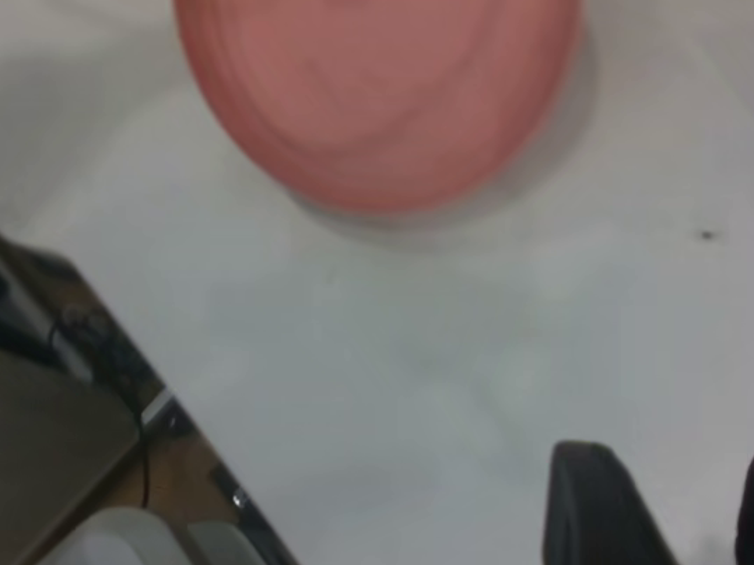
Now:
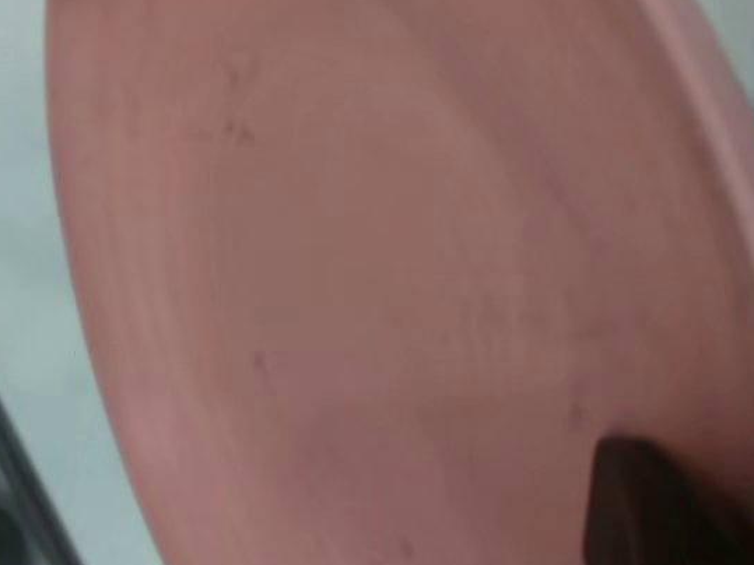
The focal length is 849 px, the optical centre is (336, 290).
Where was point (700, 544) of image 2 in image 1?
on the gripper
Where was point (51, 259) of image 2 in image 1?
[308, 421]
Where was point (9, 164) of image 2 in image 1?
[261, 351]
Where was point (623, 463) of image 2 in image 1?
on the gripper
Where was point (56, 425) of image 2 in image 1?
out of view
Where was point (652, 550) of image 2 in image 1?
on the gripper
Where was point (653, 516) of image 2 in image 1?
on the gripper
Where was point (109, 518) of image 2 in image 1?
out of view
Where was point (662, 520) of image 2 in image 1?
on the gripper
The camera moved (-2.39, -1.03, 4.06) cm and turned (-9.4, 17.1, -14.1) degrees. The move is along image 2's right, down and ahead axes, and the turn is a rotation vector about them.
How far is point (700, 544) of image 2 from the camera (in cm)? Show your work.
Same point in image 1: it moves with the camera, so can't triangulate
Depth by eye ≈ 9.3 cm
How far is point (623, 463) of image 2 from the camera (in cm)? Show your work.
Same point in image 1: it moves with the camera, so can't triangulate
Depth by eye ≈ 11.4 cm
